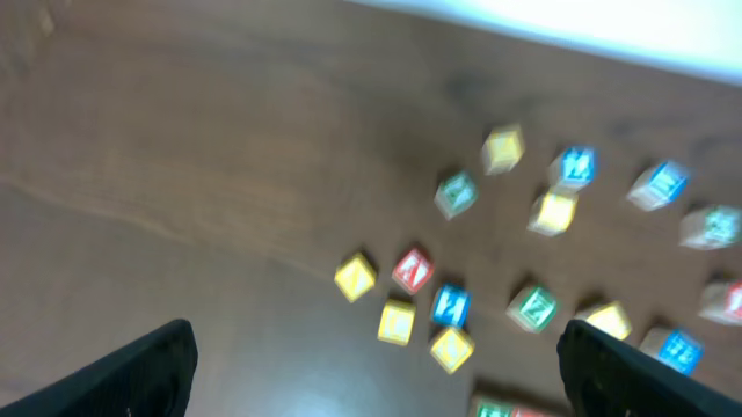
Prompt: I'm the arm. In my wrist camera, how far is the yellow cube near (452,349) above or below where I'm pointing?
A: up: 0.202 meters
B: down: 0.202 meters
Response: B

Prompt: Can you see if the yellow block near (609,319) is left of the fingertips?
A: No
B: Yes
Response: A

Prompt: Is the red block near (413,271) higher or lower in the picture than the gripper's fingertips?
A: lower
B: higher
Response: B

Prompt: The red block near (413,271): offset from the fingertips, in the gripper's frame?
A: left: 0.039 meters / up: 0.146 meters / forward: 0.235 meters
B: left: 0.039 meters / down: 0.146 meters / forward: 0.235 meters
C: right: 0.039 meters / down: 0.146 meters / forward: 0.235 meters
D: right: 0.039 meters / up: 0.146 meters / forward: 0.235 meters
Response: C

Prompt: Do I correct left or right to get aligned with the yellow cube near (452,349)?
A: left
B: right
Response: B

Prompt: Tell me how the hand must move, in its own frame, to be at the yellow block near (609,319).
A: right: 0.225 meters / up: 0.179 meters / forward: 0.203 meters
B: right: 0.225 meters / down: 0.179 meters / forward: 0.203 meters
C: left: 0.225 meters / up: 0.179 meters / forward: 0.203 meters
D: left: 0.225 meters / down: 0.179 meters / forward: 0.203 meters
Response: B

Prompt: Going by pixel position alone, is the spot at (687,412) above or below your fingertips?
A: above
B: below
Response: B

